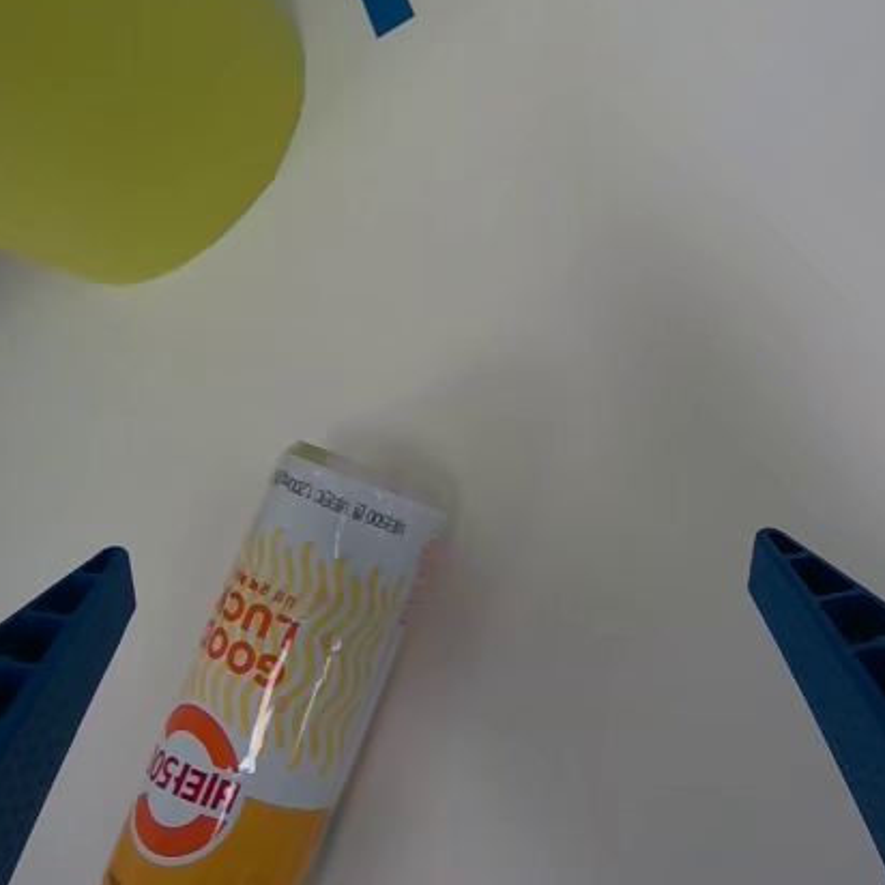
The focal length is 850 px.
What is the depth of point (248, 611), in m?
0.225
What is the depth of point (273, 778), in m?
0.213
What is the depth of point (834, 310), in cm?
24.3
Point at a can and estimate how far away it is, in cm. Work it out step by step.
Pixel: (273, 727)
Edge pixels: (183, 690), (353, 761)
Apparent span = sqrt((353 - 183)^2 + (761 - 690)^2) = 184 px
Physical span: about 5.0 cm
Depth = focal length * physical span / apparent span = 850 * 5.0 / 184 = 23.1 cm
